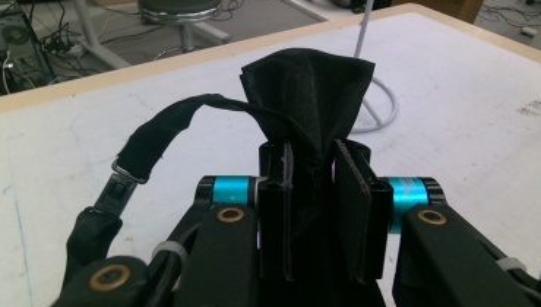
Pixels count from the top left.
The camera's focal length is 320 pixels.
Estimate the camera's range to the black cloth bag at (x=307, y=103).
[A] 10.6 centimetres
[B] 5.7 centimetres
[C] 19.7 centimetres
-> A
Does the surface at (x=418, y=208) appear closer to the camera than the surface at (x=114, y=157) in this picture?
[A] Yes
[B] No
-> A
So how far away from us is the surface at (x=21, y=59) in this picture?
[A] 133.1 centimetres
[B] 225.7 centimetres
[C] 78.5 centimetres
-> A
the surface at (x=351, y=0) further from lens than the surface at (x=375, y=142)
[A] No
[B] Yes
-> B
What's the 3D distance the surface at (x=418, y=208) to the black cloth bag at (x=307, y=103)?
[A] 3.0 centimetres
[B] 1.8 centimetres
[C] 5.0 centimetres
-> C
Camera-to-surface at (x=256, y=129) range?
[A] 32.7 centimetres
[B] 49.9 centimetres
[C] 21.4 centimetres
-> A
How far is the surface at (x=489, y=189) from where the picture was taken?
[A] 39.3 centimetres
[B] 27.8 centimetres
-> B
